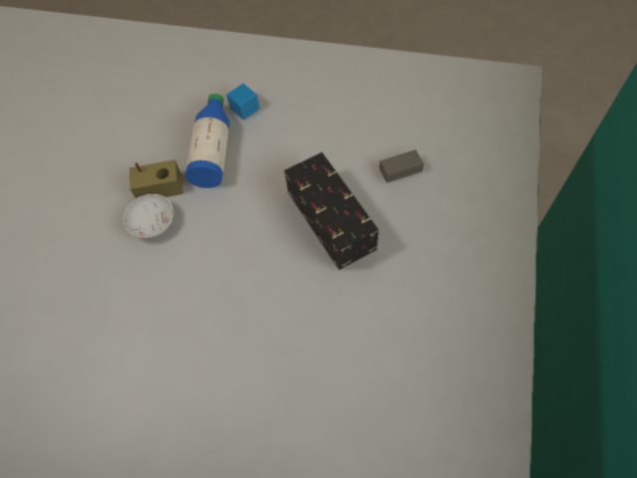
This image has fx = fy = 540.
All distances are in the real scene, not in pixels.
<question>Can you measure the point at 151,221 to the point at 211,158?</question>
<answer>15.1 centimeters</answer>
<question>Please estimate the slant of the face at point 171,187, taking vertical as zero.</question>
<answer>0 degrees</answer>
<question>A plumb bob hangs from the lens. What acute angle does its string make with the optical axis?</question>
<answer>29 degrees</answer>
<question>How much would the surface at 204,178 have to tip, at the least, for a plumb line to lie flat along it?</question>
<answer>0 degrees</answer>
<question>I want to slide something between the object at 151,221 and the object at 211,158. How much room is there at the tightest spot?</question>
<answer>4.9 centimeters</answer>
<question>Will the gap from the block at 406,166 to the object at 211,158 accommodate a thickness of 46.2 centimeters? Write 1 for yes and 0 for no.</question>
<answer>0</answer>
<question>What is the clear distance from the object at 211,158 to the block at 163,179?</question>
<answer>1.4 centimeters</answer>
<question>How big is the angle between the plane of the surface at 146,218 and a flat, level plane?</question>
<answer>0 degrees</answer>
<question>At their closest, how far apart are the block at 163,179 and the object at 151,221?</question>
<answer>0.7 centimeters</answer>
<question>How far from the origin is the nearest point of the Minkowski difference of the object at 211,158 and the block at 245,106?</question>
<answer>0.7 centimeters</answer>
